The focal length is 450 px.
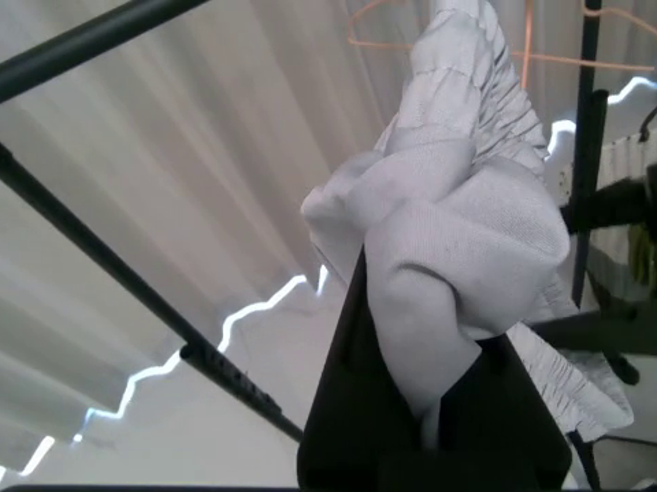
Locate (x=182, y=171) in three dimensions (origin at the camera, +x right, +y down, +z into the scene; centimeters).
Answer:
(-37.8, -19.5, 120.0)

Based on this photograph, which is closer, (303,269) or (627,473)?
(627,473)

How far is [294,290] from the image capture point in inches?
63.24

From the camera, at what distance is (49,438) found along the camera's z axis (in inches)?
58.44

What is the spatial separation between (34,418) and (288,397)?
0.778 m

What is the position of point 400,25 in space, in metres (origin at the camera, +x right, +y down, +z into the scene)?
(0.197, -0.604, 1.204)

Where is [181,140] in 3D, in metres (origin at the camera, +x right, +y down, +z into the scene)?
(-0.365, -0.265, 1.149)

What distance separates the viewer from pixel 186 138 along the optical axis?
1.151 meters

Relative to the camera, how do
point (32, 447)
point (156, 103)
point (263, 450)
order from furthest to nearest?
point (32, 447) → point (263, 450) → point (156, 103)

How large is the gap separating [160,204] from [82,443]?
87.6cm

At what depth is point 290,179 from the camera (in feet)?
4.475

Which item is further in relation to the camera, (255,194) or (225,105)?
(255,194)

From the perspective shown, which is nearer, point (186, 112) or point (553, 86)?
point (186, 112)

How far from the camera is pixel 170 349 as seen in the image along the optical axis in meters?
1.566

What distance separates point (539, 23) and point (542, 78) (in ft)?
0.669

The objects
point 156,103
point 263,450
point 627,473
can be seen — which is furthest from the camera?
point 263,450

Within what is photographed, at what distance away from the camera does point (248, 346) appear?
153.3cm

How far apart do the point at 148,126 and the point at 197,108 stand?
12.2 cm

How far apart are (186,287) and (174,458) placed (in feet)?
1.669

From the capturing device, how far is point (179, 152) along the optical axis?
1164 mm

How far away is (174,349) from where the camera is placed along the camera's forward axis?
157.4 centimetres

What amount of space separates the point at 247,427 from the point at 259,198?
0.680 metres

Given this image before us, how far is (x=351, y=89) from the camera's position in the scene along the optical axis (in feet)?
4.136
